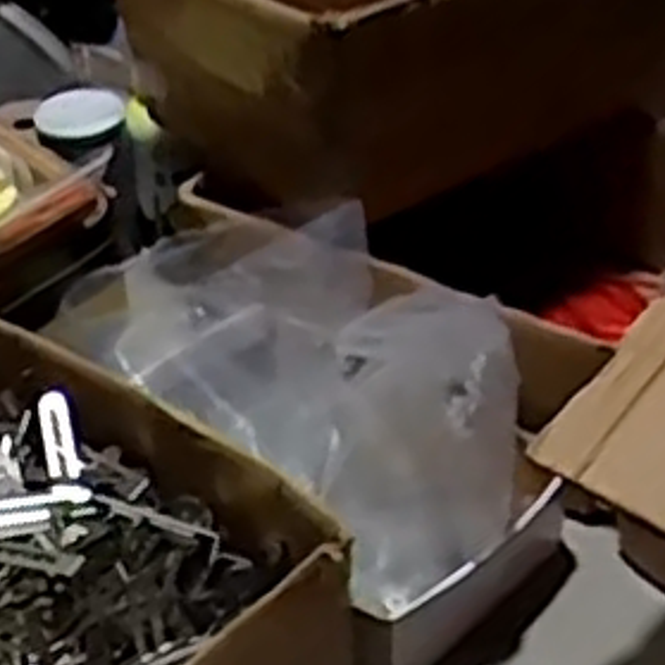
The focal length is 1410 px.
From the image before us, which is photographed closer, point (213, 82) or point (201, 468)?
point (201, 468)

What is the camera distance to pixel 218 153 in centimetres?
91.4

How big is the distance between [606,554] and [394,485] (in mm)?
139

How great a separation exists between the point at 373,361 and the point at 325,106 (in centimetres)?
14.4

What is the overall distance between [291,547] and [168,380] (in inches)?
6.95

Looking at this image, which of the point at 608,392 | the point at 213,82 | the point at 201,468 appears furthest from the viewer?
the point at 213,82

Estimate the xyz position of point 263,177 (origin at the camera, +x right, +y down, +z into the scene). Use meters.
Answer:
(-0.043, -0.096, 0.885)

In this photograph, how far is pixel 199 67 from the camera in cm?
86.8

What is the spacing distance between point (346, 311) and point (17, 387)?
19.0 cm

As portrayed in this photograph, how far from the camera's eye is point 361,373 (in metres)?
0.759

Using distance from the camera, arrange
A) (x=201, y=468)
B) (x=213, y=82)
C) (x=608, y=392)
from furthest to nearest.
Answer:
(x=213, y=82)
(x=201, y=468)
(x=608, y=392)

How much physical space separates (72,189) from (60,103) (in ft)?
0.428

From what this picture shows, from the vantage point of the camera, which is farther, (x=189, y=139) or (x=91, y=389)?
(x=189, y=139)

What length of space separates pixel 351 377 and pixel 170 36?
0.255m

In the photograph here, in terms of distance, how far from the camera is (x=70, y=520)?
727 millimetres

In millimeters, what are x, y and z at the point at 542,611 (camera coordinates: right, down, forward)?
(115, 154, 780)

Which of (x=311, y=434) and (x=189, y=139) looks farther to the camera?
(x=189, y=139)

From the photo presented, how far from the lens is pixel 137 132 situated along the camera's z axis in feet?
3.283

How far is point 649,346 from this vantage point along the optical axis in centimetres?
66.5

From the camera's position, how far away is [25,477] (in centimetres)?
75.8

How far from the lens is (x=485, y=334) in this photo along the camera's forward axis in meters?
0.715

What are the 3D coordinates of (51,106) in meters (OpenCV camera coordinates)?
(-0.193, -0.155, 0.971)

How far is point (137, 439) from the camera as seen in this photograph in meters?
0.762
